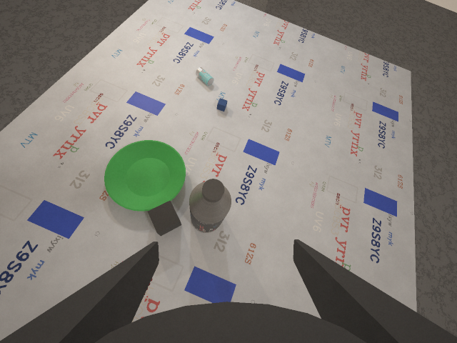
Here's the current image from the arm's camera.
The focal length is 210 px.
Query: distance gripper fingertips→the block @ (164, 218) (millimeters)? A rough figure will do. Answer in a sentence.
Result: The gap is 277 mm.
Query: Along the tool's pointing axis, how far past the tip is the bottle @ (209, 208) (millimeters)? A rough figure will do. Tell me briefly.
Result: Around 158 mm to go.
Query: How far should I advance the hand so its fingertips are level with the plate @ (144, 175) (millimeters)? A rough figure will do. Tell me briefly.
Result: Something like 324 mm.
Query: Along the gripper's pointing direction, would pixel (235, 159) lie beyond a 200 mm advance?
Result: yes
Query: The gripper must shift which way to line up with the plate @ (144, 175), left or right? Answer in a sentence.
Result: The answer is left.
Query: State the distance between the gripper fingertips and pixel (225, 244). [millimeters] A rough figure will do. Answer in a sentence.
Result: Distance is 305 mm.
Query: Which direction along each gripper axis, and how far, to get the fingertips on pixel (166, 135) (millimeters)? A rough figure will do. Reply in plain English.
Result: Roughly 146 mm to the left, 93 mm up and 388 mm forward.
